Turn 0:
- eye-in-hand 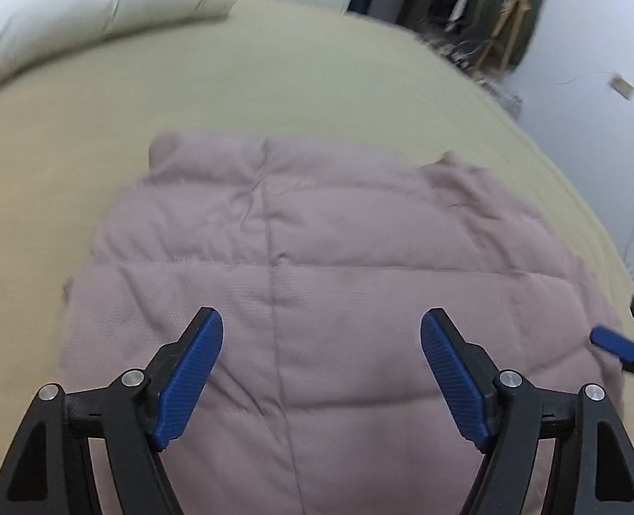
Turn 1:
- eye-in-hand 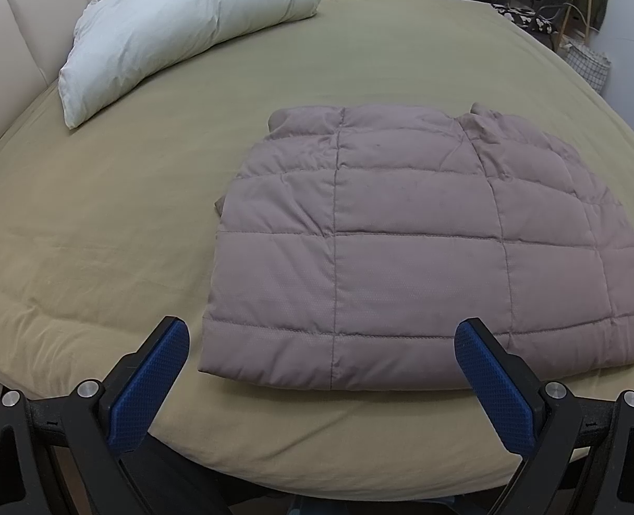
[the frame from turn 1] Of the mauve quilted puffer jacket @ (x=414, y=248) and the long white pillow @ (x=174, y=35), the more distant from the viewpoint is the long white pillow.
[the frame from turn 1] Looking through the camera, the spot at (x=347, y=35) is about 57 cm away.
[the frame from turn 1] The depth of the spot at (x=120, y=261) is 27 cm.
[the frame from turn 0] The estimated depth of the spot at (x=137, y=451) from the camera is 5 cm.
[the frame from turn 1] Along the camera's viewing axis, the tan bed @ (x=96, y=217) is 31 cm out.
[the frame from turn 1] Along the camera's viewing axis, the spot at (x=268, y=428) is 19 cm out.
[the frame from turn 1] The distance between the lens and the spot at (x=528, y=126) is 30 cm.
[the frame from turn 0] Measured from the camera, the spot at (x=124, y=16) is 44 cm away.
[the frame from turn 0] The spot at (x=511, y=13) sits 136 cm from the camera.
